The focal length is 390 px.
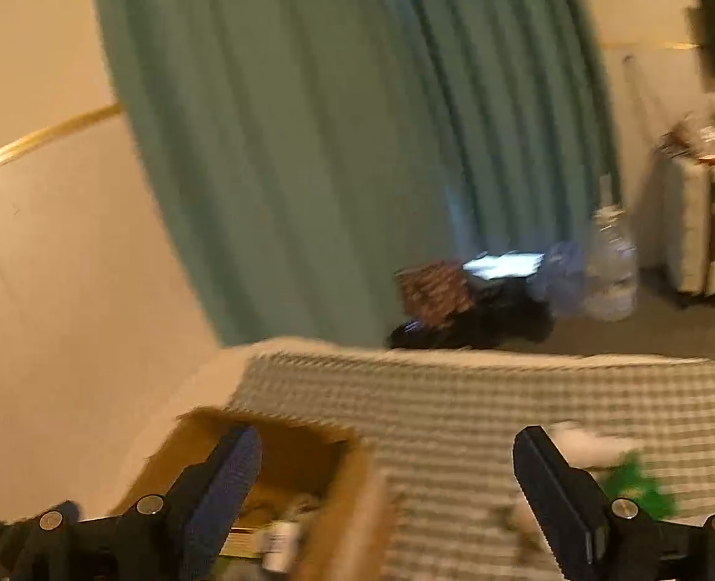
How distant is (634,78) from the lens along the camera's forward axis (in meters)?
1.191

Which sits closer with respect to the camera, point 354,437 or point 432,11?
point 354,437

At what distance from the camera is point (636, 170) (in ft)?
4.536

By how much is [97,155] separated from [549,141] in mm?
1823

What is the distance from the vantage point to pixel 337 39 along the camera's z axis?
1184 millimetres

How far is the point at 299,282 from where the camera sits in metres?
1.032

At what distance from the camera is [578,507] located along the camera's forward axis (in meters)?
0.070

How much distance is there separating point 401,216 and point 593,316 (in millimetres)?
892

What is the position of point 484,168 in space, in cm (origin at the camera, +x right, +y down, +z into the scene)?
(64.3, -64.3, 183.9)

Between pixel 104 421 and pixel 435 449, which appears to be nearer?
pixel 435 449

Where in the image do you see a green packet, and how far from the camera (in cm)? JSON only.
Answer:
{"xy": [635, 485], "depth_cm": 22.5}

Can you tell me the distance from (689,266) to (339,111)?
4.859 ft

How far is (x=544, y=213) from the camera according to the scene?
178.7cm

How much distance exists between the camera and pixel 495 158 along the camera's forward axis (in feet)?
5.887

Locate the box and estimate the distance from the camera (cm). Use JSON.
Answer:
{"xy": [325, 560], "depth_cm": 19.9}

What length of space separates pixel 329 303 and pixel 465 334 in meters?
0.600

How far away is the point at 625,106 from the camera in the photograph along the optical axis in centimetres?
128.2

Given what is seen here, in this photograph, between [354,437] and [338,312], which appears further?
[338,312]

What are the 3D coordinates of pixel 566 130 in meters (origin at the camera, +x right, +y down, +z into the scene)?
(0.982, -0.794, 1.532)
